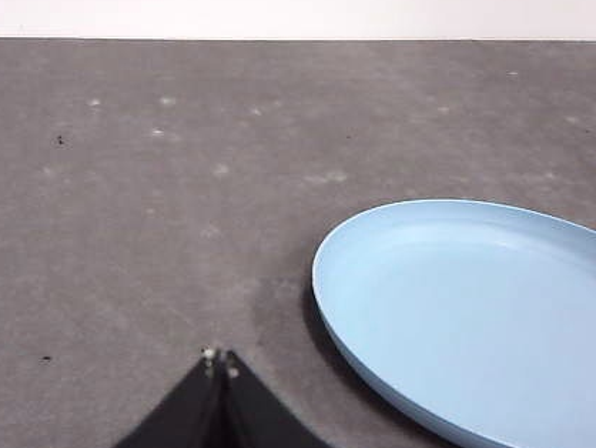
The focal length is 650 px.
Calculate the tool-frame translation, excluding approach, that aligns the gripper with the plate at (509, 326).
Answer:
You'd move 14.8 cm to the right and 8.4 cm down.
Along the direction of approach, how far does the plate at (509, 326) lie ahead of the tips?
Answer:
It's 18.1 cm.
